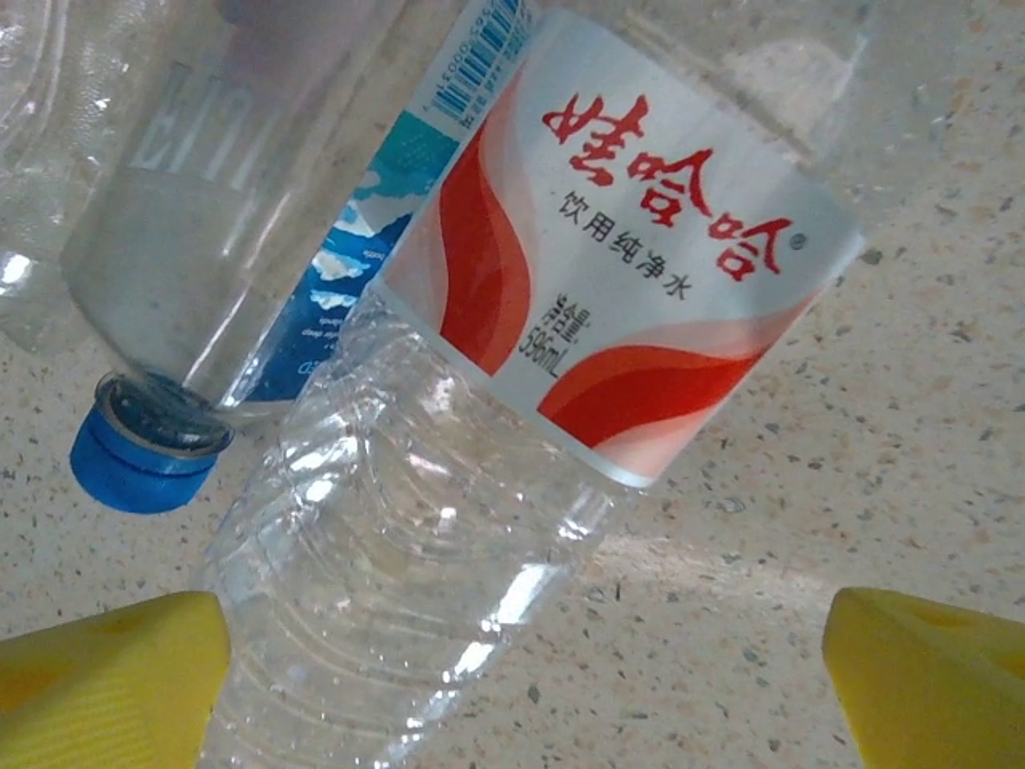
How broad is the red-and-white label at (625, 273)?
5.2 centimetres
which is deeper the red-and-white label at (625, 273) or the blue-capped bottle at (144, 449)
the blue-capped bottle
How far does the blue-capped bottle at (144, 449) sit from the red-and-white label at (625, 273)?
11.5 centimetres
